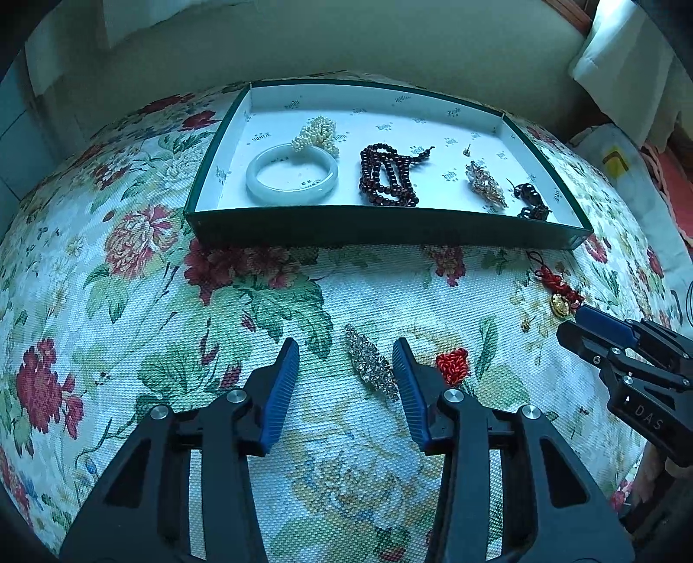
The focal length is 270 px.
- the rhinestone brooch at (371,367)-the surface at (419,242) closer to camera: rhinestone brooch at (371,367)
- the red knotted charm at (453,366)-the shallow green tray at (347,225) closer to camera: red knotted charm
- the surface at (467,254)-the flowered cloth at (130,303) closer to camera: flowered cloth at (130,303)
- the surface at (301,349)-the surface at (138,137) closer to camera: surface at (301,349)
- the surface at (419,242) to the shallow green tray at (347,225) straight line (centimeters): 5.3
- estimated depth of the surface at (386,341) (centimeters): 13.8
